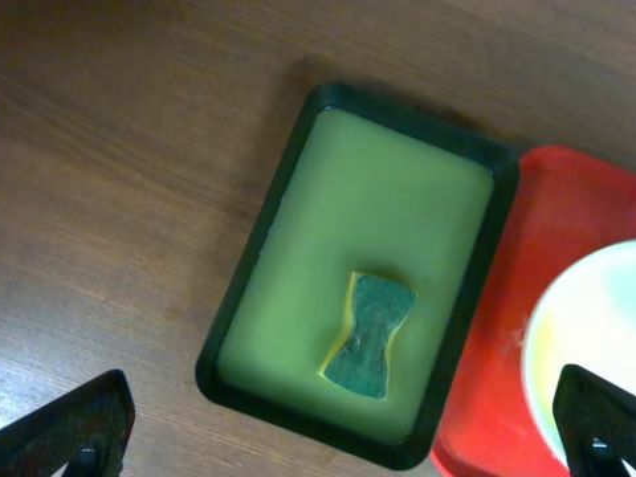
**Point (260, 65) to point (21, 444), how far (centimetres)? Leave out the unit.**
38.3

**Please report the distance between the lens and point (184, 163). (in centimetres) Leave out the unit.**
38.5

**Tell me the distance from the camera to point (366, 135). (in centimetres) Leave out the unit.**
38.4

**Work out how much farther point (375, 123) lies from the camera than point (21, 444) does. (in centimetres) Leave out the unit.**
31.7

**Quick one: depth of point (608, 406) (centimetres)? Leave out the unit.**
7.3

**Can you tell if point (260, 65) is more than 66 centimeters away from the camera? (yes/no)**
No

**So how far away from us is point (619, 229) in this picture (centimetres)? Leave out the unit.**
37.5

